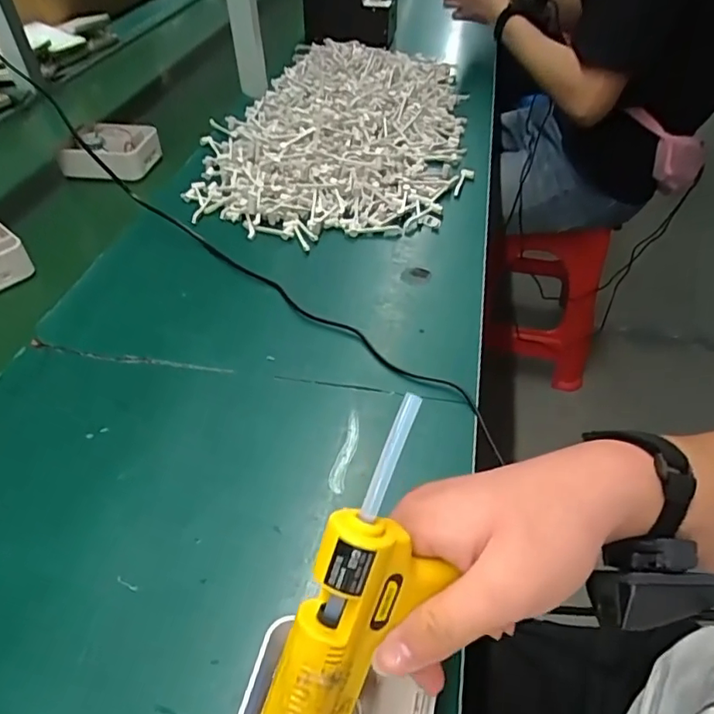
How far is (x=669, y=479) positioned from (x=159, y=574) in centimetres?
32.2

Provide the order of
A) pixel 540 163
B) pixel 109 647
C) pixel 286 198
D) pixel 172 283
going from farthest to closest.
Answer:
pixel 540 163 > pixel 286 198 > pixel 172 283 > pixel 109 647

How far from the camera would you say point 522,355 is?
4.756 ft

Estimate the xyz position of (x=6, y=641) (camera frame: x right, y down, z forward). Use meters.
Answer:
(-0.225, 0.183, 0.344)

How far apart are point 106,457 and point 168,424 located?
0.06 m

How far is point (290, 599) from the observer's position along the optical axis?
357mm

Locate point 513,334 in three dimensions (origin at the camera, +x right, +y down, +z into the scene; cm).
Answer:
(40.2, -5.6, 141.4)

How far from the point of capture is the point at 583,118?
104.3 cm

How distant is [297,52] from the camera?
119.9 centimetres

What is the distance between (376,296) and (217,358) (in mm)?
180

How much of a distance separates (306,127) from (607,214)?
713 millimetres

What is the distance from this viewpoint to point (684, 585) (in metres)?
0.27

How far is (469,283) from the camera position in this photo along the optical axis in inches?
24.48

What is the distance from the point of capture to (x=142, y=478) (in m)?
0.43

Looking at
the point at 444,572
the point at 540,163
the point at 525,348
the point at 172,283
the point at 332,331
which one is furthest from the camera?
the point at 525,348

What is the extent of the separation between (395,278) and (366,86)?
541 millimetres

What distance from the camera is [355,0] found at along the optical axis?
115.1 cm

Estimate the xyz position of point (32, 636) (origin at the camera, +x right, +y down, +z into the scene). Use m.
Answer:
(-0.208, 0.180, 0.344)

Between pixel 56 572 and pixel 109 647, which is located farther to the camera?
pixel 56 572

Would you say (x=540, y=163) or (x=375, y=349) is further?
(x=540, y=163)

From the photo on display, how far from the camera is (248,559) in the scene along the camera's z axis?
1.249 feet

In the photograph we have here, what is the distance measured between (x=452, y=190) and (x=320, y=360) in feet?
1.22

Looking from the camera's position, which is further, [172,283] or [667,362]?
[667,362]
